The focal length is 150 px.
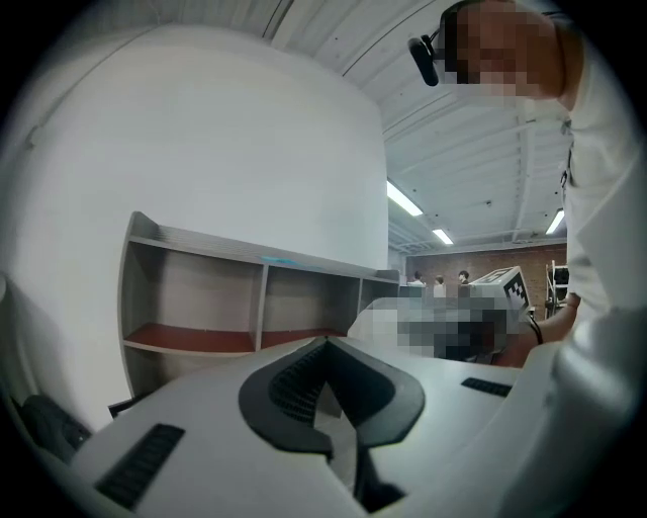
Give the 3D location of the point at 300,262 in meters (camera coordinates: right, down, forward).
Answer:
(-0.075, 0.013, 0.514)

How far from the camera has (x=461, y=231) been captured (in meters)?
3.276

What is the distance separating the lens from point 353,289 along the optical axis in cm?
51.3

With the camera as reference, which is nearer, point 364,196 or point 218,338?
point 218,338

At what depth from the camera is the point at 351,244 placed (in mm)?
671

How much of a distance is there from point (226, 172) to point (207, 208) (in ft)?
0.450

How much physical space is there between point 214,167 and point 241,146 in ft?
0.414

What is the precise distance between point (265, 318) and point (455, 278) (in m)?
5.185

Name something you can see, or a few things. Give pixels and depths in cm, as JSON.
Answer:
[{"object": "shelf", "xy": [201, 294], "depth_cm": 35.1}]

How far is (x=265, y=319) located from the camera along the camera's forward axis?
442 mm

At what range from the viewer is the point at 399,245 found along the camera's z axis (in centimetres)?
428.6

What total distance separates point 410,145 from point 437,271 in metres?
4.071

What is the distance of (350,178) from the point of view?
2.291 feet

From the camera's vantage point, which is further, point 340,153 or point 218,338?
point 340,153

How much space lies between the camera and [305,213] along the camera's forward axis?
0.554 meters

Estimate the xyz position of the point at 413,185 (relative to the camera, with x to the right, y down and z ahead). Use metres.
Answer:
(1.494, -1.200, 2.144)

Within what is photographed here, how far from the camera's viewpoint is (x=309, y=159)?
0.575 metres

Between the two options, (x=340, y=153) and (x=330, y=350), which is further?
(x=340, y=153)
